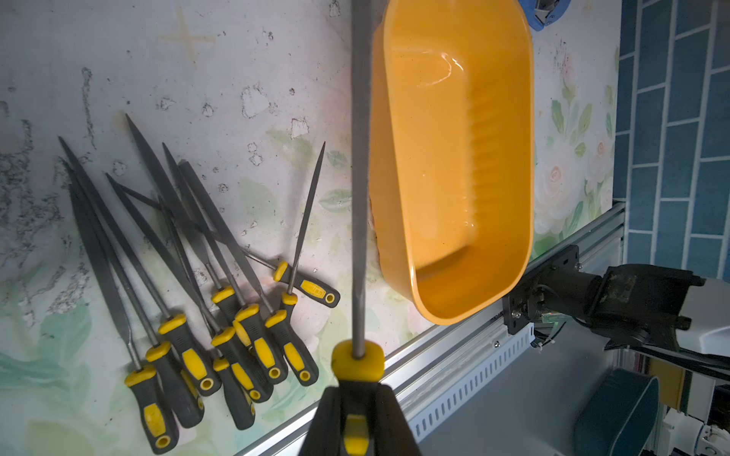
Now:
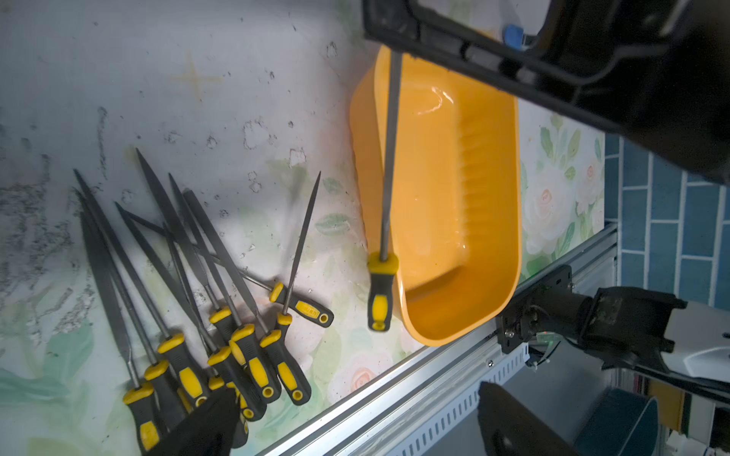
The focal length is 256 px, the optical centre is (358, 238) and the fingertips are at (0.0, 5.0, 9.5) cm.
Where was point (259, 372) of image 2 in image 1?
[265, 352]
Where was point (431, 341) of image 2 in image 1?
[441, 320]
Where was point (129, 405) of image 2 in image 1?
[131, 387]
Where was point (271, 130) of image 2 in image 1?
[271, 97]
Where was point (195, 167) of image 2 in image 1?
[191, 136]
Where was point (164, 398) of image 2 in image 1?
[167, 379]
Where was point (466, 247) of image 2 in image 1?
[474, 226]
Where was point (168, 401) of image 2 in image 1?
[172, 383]
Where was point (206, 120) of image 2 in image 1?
[201, 85]
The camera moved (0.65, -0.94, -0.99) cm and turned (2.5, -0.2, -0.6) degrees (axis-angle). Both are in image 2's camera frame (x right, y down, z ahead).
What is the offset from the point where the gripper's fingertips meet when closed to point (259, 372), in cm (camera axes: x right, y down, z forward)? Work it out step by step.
Match in image 1: (265, 352)
Lens distortion: small
Without the rotation = (265, 352) rotated by (-2.5, 0.2, 0.6) degrees = (263, 364)
Disparity in y = 364 - 372 = -8 px, too small to triangulate
Depth ≈ 19.6 cm
Right of the camera ≈ -7.6 cm
Down from the camera ≈ 9.6 cm
Offset = (right, down, depth) - fingertips = (-7.6, 9.6, 19.6) - (0.0, 5.0, 9.5) = (-7.6, 4.6, 10.1) cm
Would closing now pinch that exact spot? no
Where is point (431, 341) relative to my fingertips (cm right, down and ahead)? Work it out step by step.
Match in image 1: (441, 320)
Lens distortion: small
Without the rotation = (441, 320) rotated by (-2.5, 0.2, 0.6) degrees = (442, 333)
Disparity in x = 442 - 431 = 11 px
Pixels from centre = 442 - 358 = 84 px
Depth = (focal length × move right - pixels from centre × move ahead) / disparity = (256 × 0.65 - 84 × (-0.99)) / 11 = (166.4 - (-83.16)) / 11 = 249.56 / 11 = 22.7 cm
Right of the camera ≈ 6.5 cm
Down from the camera ≈ 8.5 cm
Offset = (right, down, depth) - fingertips = (6.5, 8.5, 22.7) - (0.0, 5.0, 9.5) = (6.5, 3.5, 13.2) cm
Would closing now pinch that exact spot? no
